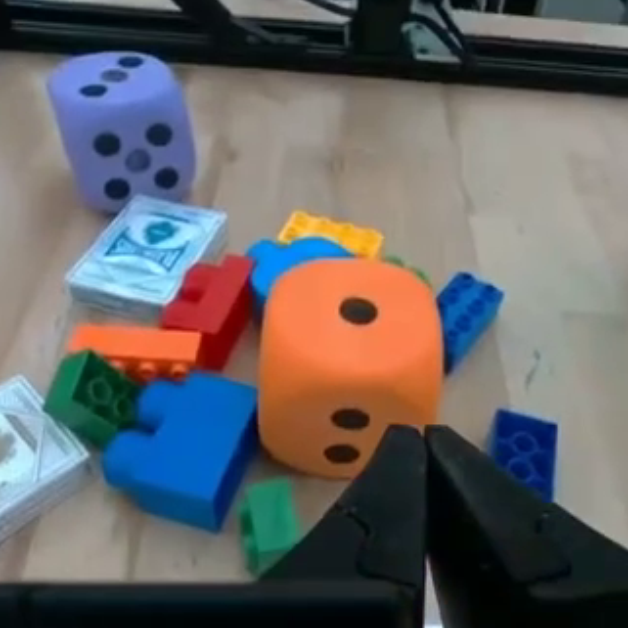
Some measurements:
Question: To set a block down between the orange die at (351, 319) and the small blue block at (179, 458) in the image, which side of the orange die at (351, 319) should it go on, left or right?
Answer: left

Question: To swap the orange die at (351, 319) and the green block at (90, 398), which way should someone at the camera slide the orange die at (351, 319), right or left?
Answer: left

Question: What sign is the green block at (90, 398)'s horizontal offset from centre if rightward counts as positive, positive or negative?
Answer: negative

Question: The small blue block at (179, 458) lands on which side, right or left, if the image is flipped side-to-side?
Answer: right

